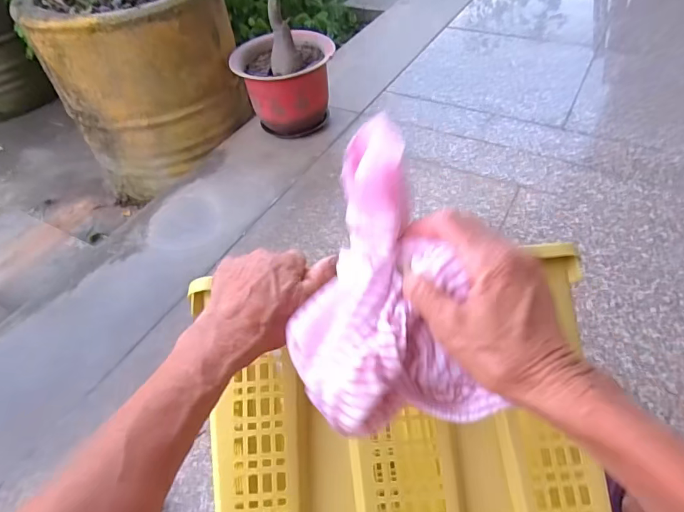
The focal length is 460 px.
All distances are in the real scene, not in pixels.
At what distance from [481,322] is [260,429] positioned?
214 millimetres

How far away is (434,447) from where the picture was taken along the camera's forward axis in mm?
356

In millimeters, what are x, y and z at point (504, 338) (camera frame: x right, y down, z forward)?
(89, 45, 248)

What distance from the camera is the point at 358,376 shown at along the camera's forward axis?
27.2cm

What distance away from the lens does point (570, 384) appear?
0.766ft

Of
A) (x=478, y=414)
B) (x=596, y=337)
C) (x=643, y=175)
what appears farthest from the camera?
(x=643, y=175)

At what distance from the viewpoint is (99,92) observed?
1294 millimetres

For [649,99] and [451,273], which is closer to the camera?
[451,273]

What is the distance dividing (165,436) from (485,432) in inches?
9.65

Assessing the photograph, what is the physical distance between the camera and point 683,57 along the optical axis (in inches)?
64.47

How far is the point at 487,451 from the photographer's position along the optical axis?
1.193ft

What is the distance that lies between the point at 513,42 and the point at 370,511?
201.2 cm

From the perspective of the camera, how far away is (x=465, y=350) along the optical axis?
258mm

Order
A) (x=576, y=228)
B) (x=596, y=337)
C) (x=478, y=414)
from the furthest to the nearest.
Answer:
(x=576, y=228), (x=596, y=337), (x=478, y=414)

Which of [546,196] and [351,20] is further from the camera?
[351,20]

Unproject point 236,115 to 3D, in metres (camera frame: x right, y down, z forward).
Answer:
(-0.352, -0.472, 1.536)

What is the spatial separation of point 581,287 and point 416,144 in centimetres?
64.2

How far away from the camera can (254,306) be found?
337 mm

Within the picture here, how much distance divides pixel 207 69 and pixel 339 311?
129.8 centimetres

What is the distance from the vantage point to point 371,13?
2.293 meters

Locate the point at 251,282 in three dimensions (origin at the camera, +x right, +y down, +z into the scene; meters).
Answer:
(-0.070, 0.021, 0.352)

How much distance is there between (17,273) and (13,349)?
0.463 meters

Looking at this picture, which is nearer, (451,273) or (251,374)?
(451,273)
